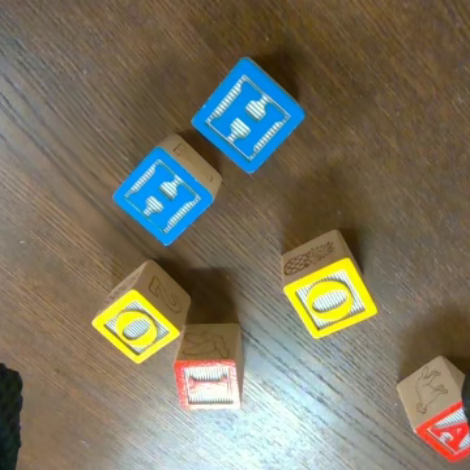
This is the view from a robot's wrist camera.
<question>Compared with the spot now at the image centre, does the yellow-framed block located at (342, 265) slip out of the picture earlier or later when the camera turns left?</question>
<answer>Earlier</answer>
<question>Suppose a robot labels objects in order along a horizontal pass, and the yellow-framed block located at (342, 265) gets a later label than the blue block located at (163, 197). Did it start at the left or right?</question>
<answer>Left</answer>
